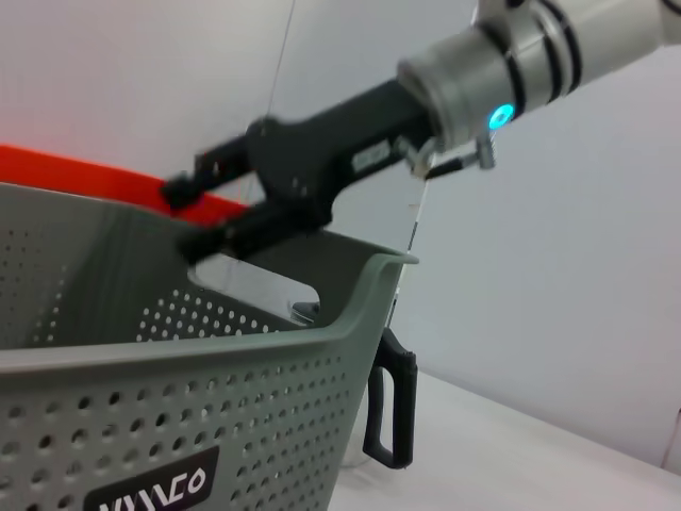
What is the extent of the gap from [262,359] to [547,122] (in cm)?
72.0

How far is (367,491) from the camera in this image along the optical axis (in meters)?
0.51

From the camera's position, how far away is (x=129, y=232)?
467 millimetres

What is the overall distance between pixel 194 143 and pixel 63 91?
0.414 feet

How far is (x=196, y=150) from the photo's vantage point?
1.791 feet

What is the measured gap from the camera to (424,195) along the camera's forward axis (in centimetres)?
93.7

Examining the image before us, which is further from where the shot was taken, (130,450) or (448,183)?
(448,183)

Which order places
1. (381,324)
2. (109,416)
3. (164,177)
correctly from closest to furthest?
(109,416) → (381,324) → (164,177)

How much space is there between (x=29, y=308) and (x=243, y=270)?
0.23 m

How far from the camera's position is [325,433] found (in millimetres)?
324

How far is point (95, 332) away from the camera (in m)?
0.47

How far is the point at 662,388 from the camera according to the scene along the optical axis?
0.79m

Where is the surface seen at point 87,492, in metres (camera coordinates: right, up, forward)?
(-0.074, -0.070, 0.197)

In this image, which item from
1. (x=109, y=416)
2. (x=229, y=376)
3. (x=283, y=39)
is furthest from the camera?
(x=283, y=39)

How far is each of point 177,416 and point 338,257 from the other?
0.20 m

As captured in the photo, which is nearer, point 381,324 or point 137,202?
point 381,324

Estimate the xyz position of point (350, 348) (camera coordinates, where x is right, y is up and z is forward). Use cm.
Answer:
(0.8, -4.4, 31.9)

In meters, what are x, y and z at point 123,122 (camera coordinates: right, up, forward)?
(-0.154, 0.100, 0.479)

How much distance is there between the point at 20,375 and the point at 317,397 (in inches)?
6.21

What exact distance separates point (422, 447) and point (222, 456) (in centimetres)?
42.0

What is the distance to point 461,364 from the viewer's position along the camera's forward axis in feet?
2.97

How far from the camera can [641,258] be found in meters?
0.81
